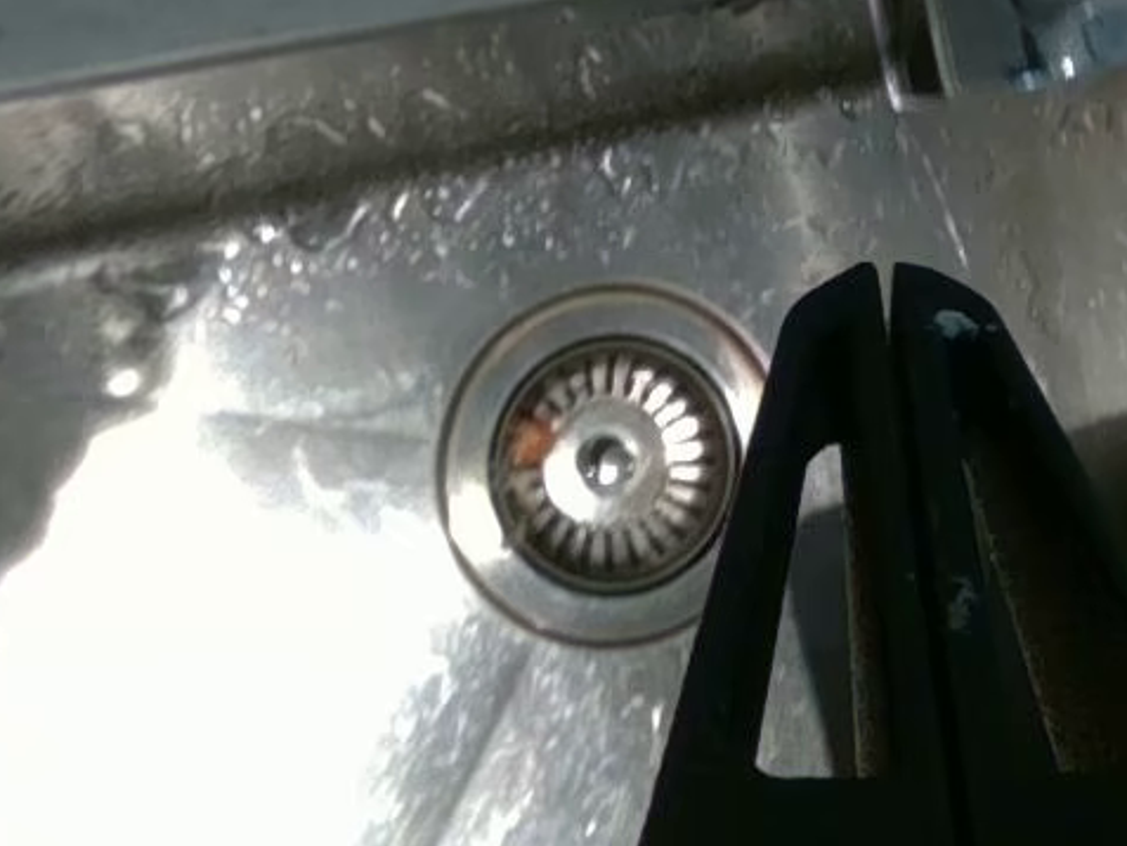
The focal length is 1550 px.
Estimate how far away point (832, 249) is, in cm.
50.2
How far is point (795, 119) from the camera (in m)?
0.49
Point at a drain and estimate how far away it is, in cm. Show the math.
Location: (610, 388)
Opposite edges: (543, 630), (634, 288)
Size in the image = sqrt((634 - 543)**2 + (630 - 288)**2) = 354 px
True size ~ 10.8 cm
Distance from the camera = focal length * true size / size in the image = 1550 * 10.8 / 354 = 47.3 cm
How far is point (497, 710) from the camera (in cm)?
46.2
